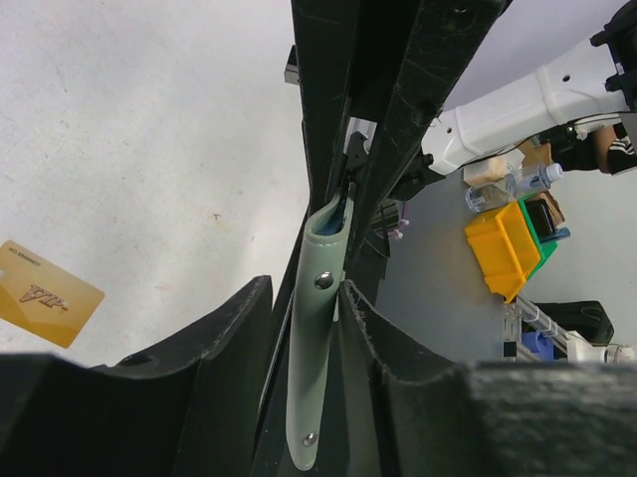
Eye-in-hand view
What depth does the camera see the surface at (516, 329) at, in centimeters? 82.7 cm
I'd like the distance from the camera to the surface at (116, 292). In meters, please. 0.352 m
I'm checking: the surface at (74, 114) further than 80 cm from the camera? no
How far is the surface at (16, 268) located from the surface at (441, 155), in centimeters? 42.8 cm
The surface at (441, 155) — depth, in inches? 17.8 in
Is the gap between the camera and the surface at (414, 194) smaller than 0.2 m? no
